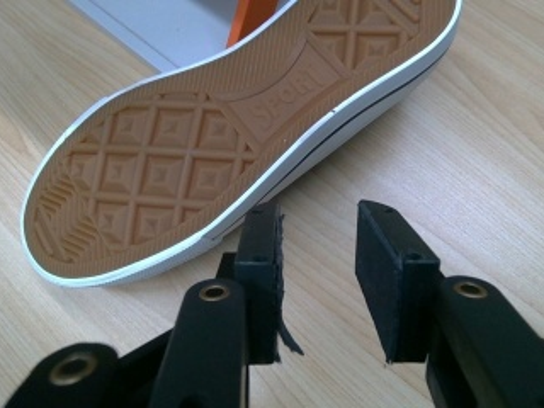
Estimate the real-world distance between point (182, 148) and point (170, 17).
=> 0.134m.
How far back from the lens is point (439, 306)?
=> 0.069m.
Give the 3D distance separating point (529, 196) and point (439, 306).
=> 0.193m.
